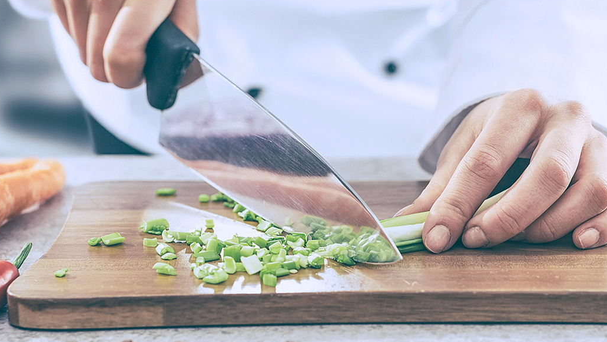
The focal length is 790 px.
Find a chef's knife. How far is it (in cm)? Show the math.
Location: (247, 147)
Edge pixels: (148, 62), (385, 262)
Size in pixels = sqrt((385 - 148)^2 + (262 - 62)^2) = 310 px
True size: about 20.3 cm
Depth = focal length * true size / size in pixels = 790 * 20.3 / 310 = 51.7 cm
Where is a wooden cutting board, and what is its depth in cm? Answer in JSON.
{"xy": [399, 287], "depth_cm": 41.4}
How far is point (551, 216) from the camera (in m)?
0.481
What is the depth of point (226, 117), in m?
0.527
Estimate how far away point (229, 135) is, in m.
0.529
